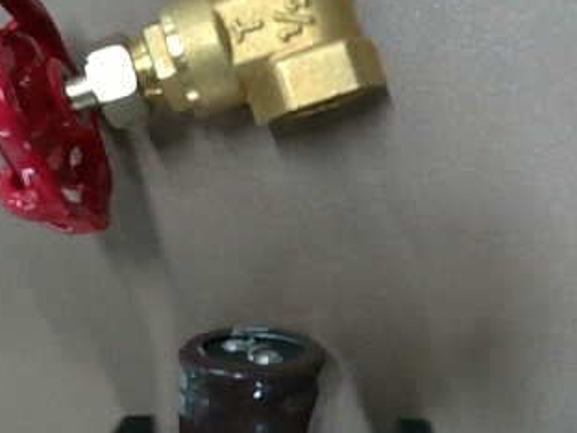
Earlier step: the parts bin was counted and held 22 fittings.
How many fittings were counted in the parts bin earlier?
22 fittings
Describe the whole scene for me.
A brass valve with a red handwheel lies on a plain grey-brown surface, partly cut off by the edge of the view. Nearer the camera is a dark brown cylinder with metal terminals on its top, which looks like a capacitor. Dark, blurry gripper tips show at the bottom edge.
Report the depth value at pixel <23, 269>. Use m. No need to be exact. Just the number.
0.18
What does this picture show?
It shows a brass valve with a red handle and a dark brown cylindrical part on a grey-brown surface, seen from a gripper's camera.
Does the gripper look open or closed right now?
It looks open.
